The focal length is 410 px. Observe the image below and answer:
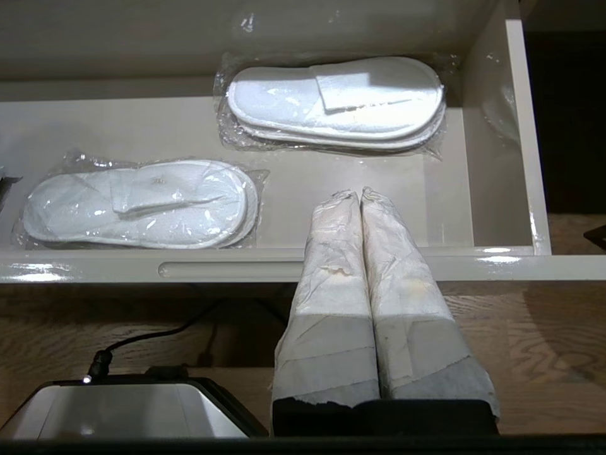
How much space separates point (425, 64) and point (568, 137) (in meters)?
0.581

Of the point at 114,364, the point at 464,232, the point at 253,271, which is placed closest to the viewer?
the point at 253,271

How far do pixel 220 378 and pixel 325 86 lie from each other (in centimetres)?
63.4

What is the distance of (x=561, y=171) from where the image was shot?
87.8 centimetres

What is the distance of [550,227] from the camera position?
857mm

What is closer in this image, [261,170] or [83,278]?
[83,278]

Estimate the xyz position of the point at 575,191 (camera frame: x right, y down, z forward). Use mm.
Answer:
(597, -78, 863)

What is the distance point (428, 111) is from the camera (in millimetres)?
492

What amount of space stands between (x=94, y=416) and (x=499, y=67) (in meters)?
0.707

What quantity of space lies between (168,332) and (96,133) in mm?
479

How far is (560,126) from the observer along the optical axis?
901mm

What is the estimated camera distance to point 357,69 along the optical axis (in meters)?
0.520

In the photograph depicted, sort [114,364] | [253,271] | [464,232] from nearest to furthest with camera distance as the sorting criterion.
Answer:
[253,271]
[464,232]
[114,364]

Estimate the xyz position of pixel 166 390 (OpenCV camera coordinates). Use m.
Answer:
(-0.202, 0.242, 0.618)

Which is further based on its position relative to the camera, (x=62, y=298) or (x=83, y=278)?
(x=62, y=298)

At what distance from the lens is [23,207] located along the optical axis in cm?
55.4

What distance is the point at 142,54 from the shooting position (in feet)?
1.751

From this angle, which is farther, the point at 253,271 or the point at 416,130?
the point at 416,130

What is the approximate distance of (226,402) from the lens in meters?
0.637

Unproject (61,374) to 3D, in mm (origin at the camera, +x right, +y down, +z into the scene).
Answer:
(-515, 314, 896)

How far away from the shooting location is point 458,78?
0.520 m

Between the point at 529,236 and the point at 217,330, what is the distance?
2.272 ft

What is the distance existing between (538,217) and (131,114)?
1.706 feet
